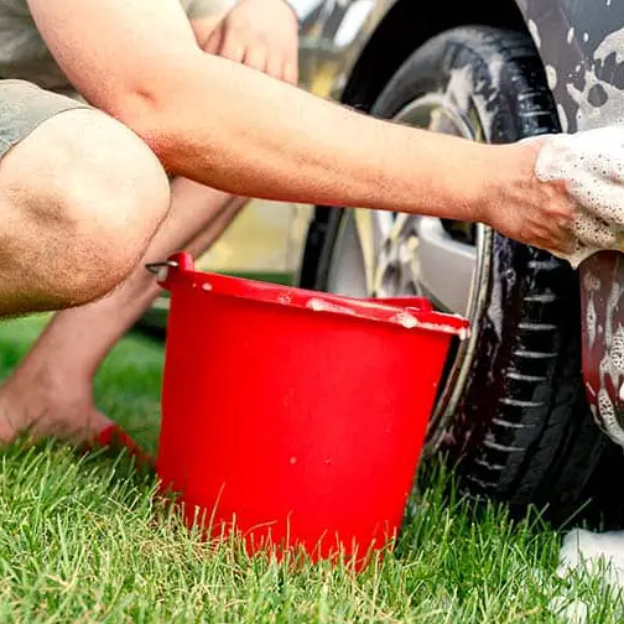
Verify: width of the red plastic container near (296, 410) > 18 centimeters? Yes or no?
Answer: Yes.
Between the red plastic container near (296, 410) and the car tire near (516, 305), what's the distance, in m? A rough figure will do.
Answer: 0.28 meters.
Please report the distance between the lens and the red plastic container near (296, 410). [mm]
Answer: 1791 millimeters.
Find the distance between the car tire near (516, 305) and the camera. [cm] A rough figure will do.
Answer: 190 centimeters.
